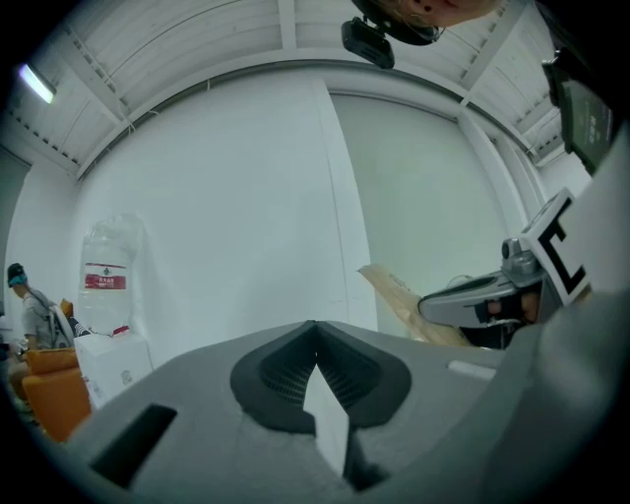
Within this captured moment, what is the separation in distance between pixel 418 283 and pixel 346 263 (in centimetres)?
47.3

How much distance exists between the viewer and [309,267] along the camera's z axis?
474mm

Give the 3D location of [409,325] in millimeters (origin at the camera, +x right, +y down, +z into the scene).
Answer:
(119, 93, 157)

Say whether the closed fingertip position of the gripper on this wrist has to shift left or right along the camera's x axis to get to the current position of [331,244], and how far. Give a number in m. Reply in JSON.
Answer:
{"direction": "right", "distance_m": 0.045}

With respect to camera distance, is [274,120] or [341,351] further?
[274,120]

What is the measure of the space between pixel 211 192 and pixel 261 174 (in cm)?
22.7

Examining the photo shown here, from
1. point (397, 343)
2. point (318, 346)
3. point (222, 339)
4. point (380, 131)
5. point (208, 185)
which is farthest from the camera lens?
point (380, 131)

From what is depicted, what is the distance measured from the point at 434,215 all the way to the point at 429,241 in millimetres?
188

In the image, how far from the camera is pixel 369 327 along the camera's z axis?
0.437 m

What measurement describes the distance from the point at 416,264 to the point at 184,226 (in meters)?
1.090

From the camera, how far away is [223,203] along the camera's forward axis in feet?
1.683

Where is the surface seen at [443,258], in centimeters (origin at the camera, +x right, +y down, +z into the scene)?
(73.1, 4.2, 69.4)

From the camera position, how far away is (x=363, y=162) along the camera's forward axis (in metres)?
0.790

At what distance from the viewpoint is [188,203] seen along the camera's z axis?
513 mm

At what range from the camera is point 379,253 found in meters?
0.683

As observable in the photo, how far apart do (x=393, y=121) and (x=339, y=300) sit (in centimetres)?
141.6

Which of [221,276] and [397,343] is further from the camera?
[221,276]

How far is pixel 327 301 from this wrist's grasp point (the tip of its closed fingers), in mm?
361

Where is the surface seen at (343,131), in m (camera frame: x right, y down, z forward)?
(0.189, -0.814, 0.841)

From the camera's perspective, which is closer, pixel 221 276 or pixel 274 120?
pixel 221 276

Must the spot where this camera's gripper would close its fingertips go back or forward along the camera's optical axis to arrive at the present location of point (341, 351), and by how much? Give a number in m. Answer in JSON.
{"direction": "back", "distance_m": 0.039}

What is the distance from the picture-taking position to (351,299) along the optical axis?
45.6 centimetres

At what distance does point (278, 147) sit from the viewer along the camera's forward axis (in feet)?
1.880

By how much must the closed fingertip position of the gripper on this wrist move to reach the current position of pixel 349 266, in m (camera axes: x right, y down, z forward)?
(0.106, -0.003, 0.368)

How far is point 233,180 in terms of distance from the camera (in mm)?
534

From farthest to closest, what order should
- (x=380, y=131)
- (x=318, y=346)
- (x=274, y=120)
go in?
(x=380, y=131)
(x=274, y=120)
(x=318, y=346)

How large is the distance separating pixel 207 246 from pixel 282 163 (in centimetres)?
43.7
